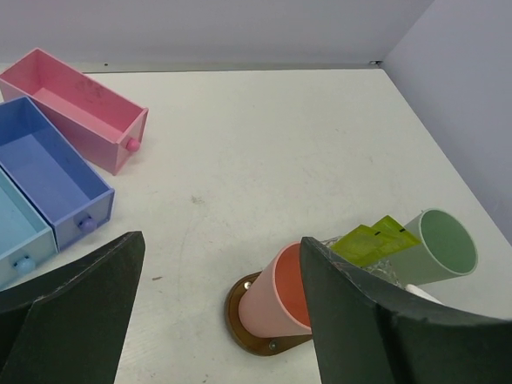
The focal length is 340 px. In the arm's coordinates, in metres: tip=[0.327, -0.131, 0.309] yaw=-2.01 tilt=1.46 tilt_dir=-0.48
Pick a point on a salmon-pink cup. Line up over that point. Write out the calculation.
Salmon-pink cup: pixel (272, 306)
Going straight down, the gripper lands at: (141, 349)
Error right in the image ≈ 0.098 m
Error up in the image ≈ 0.024 m
Image right, in the arm's axes = (cos(yaw), sin(yaw)) = (cos(-2.01), sin(-2.01)) = (-0.425, -0.905)
Image up, in the arm's axes = (-sin(yaw), cos(yaw)) = (0.905, -0.425)
Move = error right * image right + error up * image up = 0.098 * (-0.425, -0.905) + 0.024 * (0.905, -0.425) = (-0.020, -0.099) m
New position = tip + move = (0.327, -0.131) + (-0.020, -0.099) = (0.307, -0.230) m
Length of the move = sqrt((-0.020)^2 + (-0.099)^2) = 0.101 m
Lined up before the move (within 0.02 m)? 0.101 >= 0.02, so no
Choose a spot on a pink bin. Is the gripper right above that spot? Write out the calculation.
Pink bin: pixel (98, 121)
Going straight down, the gripper lands at: (141, 349)
Error right in the image ≈ -0.110 m
Error up in the image ≈ 0.300 m
Image right, in the arm's axes = (cos(yaw), sin(yaw)) = (cos(-2.01), sin(-2.01)) = (-0.425, -0.905)
Image up, in the arm's axes = (-sin(yaw), cos(yaw)) = (0.905, -0.425)
Move = error right * image right + error up * image up = -0.110 * (-0.425, -0.905) + 0.300 * (0.905, -0.425) = (0.318, -0.028) m
New position = tip + move = (0.327, -0.131) + (0.318, -0.028) = (0.645, -0.159) m
Length of the move = sqrt(0.318^2 + (-0.028)^2) = 0.319 m
Lined up (within 0.02 m)? 0.319 >= 0.02, so no
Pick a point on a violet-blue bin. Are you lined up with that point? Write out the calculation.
Violet-blue bin: pixel (70, 194)
Going straight down, the gripper lands at: (141, 349)
Error right in the image ≈ -0.118 m
Error up in the image ≈ 0.176 m
Image right, in the arm's axes = (cos(yaw), sin(yaw)) = (cos(-2.01), sin(-2.01)) = (-0.425, -0.905)
Image up, in the arm's axes = (-sin(yaw), cos(yaw)) = (0.905, -0.425)
Move = error right * image right + error up * image up = -0.118 * (-0.425, -0.905) + 0.176 * (0.905, -0.425) = (0.209, 0.032) m
New position = tip + move = (0.327, -0.131) + (0.209, 0.032) = (0.536, -0.099) m
Length of the move = sqrt(0.209^2 + 0.032^2) = 0.211 m
Lined up (within 0.02 m)? 0.211 >= 0.02, so no
